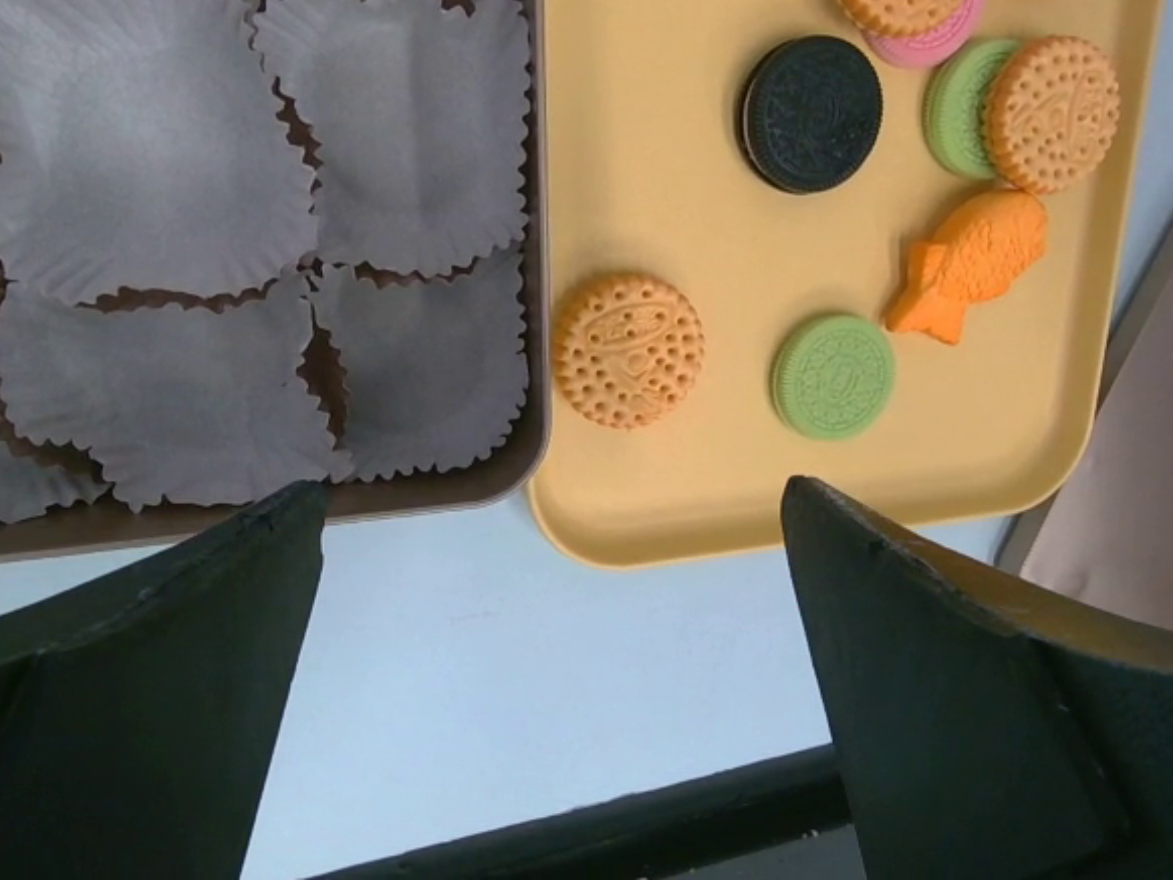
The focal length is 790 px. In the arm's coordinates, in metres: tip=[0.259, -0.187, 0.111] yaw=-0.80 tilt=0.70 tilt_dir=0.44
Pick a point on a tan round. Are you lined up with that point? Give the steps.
Tan round: at (627, 337)
Going straight down, the gripper lands at: (484, 408)
Offset right in the image ≈ 0.047 m
Offset up in the image ≈ 0.017 m
Image right, in the arm's axes = (cos(yaw), sin(yaw)) = (cos(-0.80), sin(-0.80)) = (0.697, -0.717)
Image up, in the arm's axes = (-sin(yaw), cos(yaw)) = (0.717, 0.697)
Move = offset right × image right + offset up × image up = 0.047 × (0.697, -0.717) + 0.017 × (0.717, 0.697) = (0.045, -0.022) m
Target = tip + move = (0.259, -0.187) + (0.045, -0.022) = (0.304, -0.209) m
Distance to move = √(0.045² + (-0.022)²) = 0.050 m
Lined up (within 0.02 m)? 0.050 ≥ 0.02, so no
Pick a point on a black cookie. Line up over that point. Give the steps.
Black cookie: at (811, 99)
Going straight down, the gripper lands at: (484, 408)
Offset right in the image ≈ 0.104 m
Offset up in the image ≈ 0.087 m
Image right, in the arm's axes = (cos(yaw), sin(yaw)) = (cos(-0.80), sin(-0.80)) = (0.697, -0.717)
Image up, in the arm's axes = (-sin(yaw), cos(yaw)) = (0.717, 0.697)
Move = offset right × image right + offset up × image up = 0.104 × (0.697, -0.717) + 0.087 × (0.717, 0.697) = (0.135, -0.014) m
Target = tip + move = (0.259, -0.187) + (0.135, -0.014) = (0.394, -0.201) m
Distance to move = √(0.135² + (-0.014)²) = 0.136 m
Already lined up (within 0.02 m)? 0.136 ≥ 0.02, so no
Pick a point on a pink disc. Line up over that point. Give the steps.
Pink disc: at (938, 45)
Going straight down, the gripper lands at: (484, 408)
Offset right in the image ≈ 0.150 m
Offset up in the image ≈ 0.106 m
Image right, in the arm's axes = (cos(yaw), sin(yaw)) = (cos(-0.80), sin(-0.80)) = (0.697, -0.717)
Image up, in the arm's axes = (-sin(yaw), cos(yaw)) = (0.717, 0.697)
Move = offset right × image right + offset up × image up = 0.150 × (0.697, -0.717) + 0.106 × (0.717, 0.697) = (0.181, -0.034) m
Target = tip + move = (0.259, -0.187) + (0.181, -0.034) = (0.440, -0.221) m
Distance to move = √(0.181² + (-0.034)²) = 0.184 m
Already lined up (within 0.02 m)? 0.184 ≥ 0.02, so no
